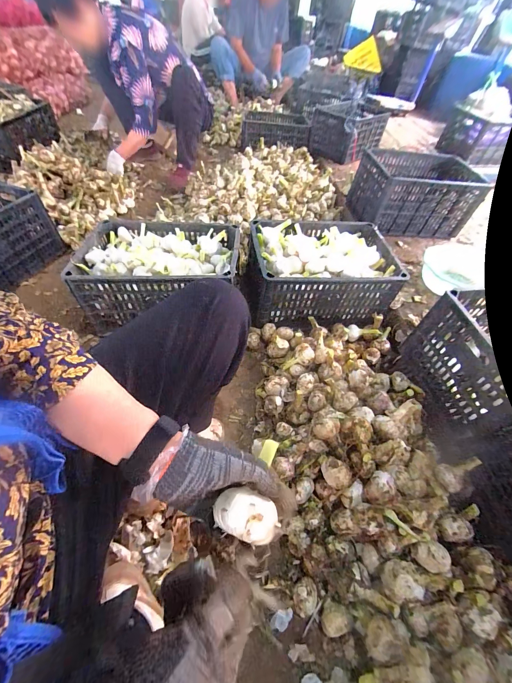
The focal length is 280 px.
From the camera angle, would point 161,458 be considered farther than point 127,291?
No

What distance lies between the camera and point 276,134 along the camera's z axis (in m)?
1.847

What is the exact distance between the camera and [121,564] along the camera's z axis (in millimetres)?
472

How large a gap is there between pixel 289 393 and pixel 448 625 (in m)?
0.489

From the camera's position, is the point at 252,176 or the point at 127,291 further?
the point at 252,176

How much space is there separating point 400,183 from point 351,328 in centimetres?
63.4

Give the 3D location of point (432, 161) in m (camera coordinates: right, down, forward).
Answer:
(0.765, -0.777, 1.206)

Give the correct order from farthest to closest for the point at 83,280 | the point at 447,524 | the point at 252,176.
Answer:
the point at 252,176
the point at 83,280
the point at 447,524

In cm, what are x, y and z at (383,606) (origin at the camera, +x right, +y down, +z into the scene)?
(21.5, 44.6, 47.0)

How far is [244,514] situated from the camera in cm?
24.7

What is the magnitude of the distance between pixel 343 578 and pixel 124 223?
41.43 inches

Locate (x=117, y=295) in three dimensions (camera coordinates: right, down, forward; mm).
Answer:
(-371, -124, 744)

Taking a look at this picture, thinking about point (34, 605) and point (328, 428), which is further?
point (328, 428)

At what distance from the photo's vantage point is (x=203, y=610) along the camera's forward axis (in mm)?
213

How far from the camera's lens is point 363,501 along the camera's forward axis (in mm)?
556

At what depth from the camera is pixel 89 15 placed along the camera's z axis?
122.4 centimetres

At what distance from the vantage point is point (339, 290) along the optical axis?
0.813 meters

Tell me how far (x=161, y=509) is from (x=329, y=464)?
1.140 feet

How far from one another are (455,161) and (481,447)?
1.209 meters

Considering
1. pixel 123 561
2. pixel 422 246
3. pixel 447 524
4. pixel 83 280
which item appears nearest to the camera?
pixel 123 561

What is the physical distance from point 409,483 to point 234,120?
258.5cm

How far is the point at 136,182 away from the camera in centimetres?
152.6

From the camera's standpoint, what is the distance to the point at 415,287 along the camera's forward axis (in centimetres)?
99.1
